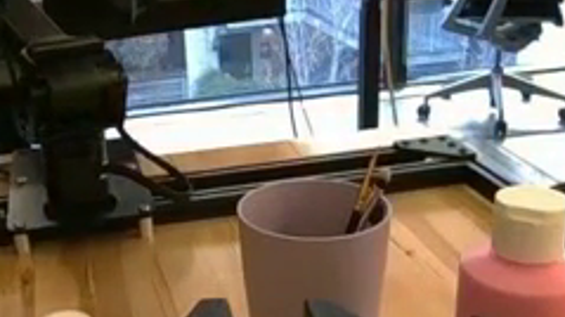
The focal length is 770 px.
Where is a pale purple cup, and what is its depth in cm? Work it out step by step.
Position in the image: (308, 263)
Endpoints: (249, 300), (379, 300)
Span in the image = 379 - 249 = 130 px
True span ≈ 6.3 cm
Depth = focal length * true span / span in the image = 770 * 6.3 / 130 = 37.3 cm
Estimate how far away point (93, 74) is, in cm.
62.5
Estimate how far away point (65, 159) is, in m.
0.64
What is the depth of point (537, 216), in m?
0.28
